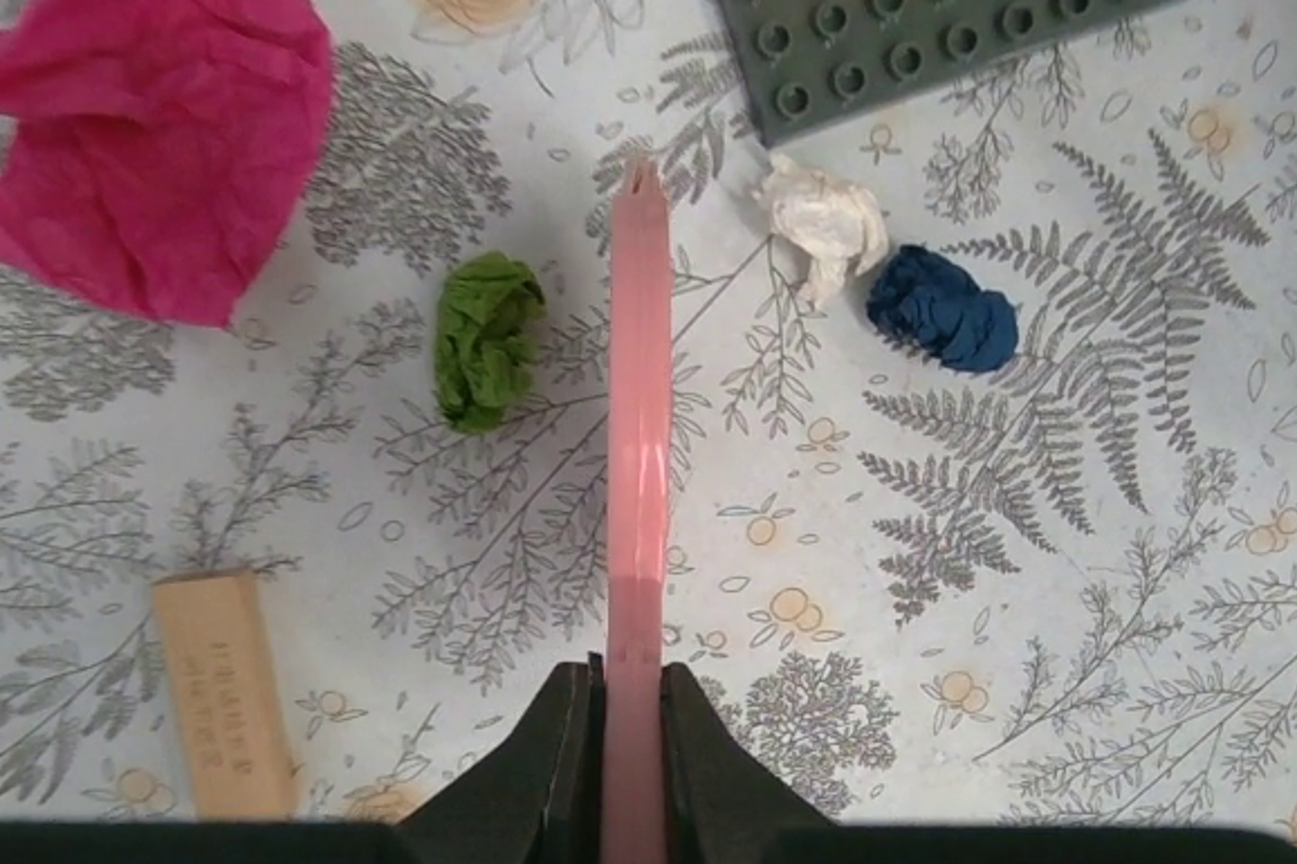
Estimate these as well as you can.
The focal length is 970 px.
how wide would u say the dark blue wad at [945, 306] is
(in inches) 0.9 inches.
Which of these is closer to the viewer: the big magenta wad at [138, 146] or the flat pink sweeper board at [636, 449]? The flat pink sweeper board.
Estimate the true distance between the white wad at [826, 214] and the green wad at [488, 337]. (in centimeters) 9.5 centimeters.
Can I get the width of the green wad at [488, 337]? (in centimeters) 2.7 centimeters.
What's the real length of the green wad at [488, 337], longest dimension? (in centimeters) 4.8 centimeters.
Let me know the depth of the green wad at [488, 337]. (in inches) 9.8 inches.
